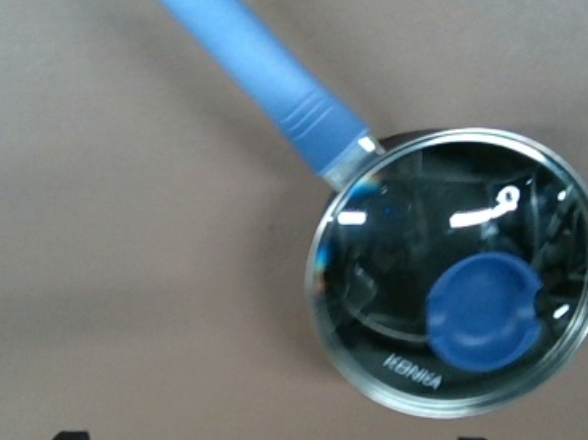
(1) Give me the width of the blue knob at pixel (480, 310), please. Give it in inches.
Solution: 2.1 in
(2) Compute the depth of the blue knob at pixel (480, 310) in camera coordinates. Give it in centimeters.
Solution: 30.3 cm
